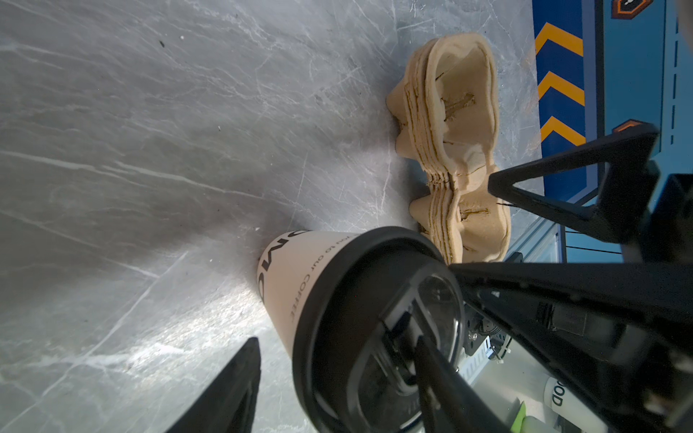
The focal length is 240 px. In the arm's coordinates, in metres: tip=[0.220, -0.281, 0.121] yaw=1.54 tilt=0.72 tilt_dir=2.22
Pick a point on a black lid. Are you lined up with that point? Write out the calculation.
Black lid: pixel (383, 296)
Going straight down, the gripper lands at: (339, 350)
Gap right in the image ≈ 0.009 m
Gap up in the image ≈ 0.022 m
Image right, in the arm's axes = (cos(yaw), sin(yaw)) = (cos(1.54), sin(1.54)) = (0.031, 1.000)
Image up, in the arm's axes = (-sin(yaw), cos(yaw)) = (-1.000, 0.031)
Move = gap right * image right + gap up * image up = 0.009 * (0.031, 1.000) + 0.022 * (-1.000, 0.031) = (-0.022, 0.010) m
Goal = tip + move = (0.220, -0.281) + (-0.022, 0.010) = (0.198, -0.271) m
Distance to move = sqrt((-0.022)^2 + 0.010^2) = 0.024 m
Lined up (within 0.02 m)? 0.024 >= 0.02, so no
